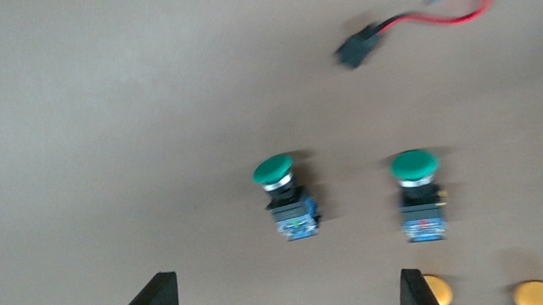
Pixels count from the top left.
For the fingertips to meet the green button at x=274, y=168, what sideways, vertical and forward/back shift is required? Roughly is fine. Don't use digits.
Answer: left three centimetres, up two centimetres, forward eighteen centimetres
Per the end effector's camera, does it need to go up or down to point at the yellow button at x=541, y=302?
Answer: down
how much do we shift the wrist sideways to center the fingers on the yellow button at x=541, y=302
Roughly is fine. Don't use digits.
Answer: right twenty-two centimetres
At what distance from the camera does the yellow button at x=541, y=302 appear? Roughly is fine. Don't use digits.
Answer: thirty-four centimetres
